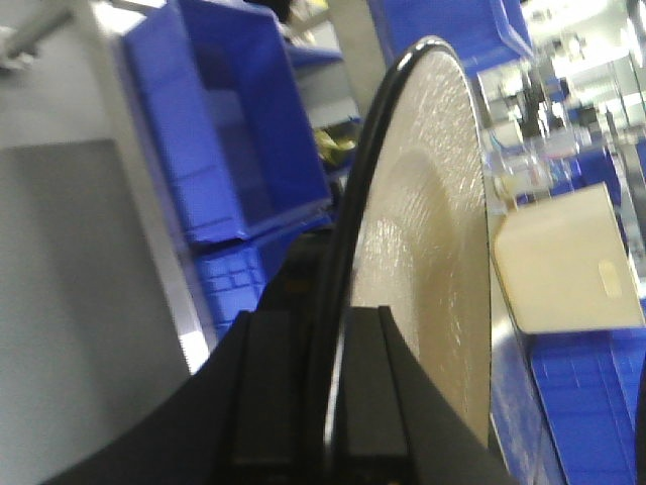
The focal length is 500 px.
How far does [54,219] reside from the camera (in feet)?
3.975

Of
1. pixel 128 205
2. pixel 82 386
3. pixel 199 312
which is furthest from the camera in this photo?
pixel 128 205

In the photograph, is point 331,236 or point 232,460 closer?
point 232,460

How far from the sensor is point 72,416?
43.91 inches

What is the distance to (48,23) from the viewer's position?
104.2 cm

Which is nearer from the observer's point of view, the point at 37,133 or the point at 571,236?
the point at 571,236

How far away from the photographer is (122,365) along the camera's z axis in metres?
1.258

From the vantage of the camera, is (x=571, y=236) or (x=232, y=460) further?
(x=571, y=236)

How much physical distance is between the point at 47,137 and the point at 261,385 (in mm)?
1361

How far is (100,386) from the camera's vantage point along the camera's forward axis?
3.909 feet

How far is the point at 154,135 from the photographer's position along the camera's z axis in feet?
2.966

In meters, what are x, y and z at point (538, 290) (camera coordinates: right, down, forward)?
(0.497, 0.147, 1.085)

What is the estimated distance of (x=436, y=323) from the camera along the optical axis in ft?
0.712

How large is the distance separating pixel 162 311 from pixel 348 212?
137.9 cm

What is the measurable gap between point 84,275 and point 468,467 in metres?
1.307

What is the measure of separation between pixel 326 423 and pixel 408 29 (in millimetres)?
808

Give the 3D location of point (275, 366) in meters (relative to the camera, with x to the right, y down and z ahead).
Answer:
(-0.006, 0.026, 0.091)

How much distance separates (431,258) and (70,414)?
114.7 cm

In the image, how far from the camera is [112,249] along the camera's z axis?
1.325m

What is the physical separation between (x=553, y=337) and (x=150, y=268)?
1050 millimetres

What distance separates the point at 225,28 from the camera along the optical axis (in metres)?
1.022

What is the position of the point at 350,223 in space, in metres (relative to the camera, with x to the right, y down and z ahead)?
(0.009, 0.000, 0.105)

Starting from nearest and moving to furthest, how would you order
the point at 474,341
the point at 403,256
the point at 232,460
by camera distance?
the point at 232,460 → the point at 403,256 → the point at 474,341
